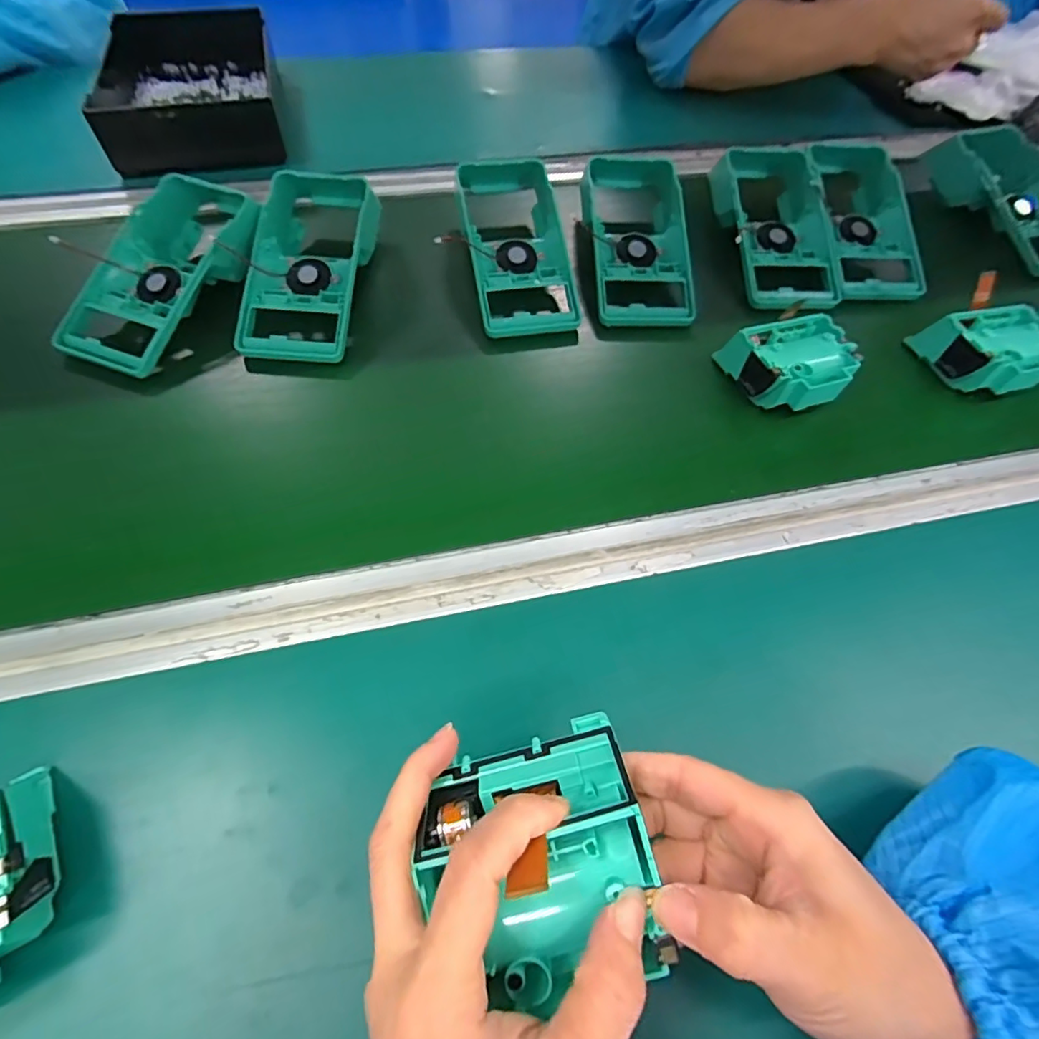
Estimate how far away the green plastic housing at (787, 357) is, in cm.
39.9
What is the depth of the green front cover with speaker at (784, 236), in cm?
50.2
